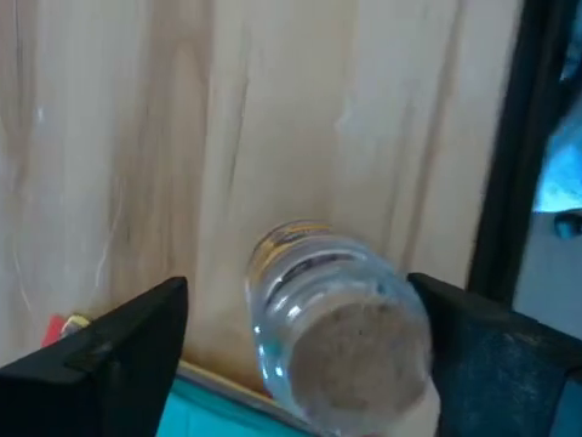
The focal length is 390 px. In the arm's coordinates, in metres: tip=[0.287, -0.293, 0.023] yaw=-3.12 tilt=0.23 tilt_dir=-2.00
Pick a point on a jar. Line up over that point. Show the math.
Jar: pixel (344, 328)
Spot straight below the gripper: (292, 290)
Offset right in the image ≈ 0.006 m
Offset up in the image ≈ 0.002 m
Image right, in the arm's axes = (cos(yaw), sin(yaw)) = (cos(-3.12), sin(-3.12)) = (-1.000, -0.022)
Image up, in the arm's axes = (-sin(yaw), cos(yaw)) = (0.022, -1.000)
Move = offset right × image right + offset up × image up = 0.006 × (-1.000, -0.022) + 0.002 × (0.022, -1.000) = (-0.006, -0.002) m
Target = tip + move = (0.287, -0.293) + (-0.006, -0.002) = (0.281, -0.295) m
Length of the move = √((-0.006)² + (-0.002)²) = 0.006 m
Lined up to begin with (within 0.02 m)? 0.006 < 0.02, so yes
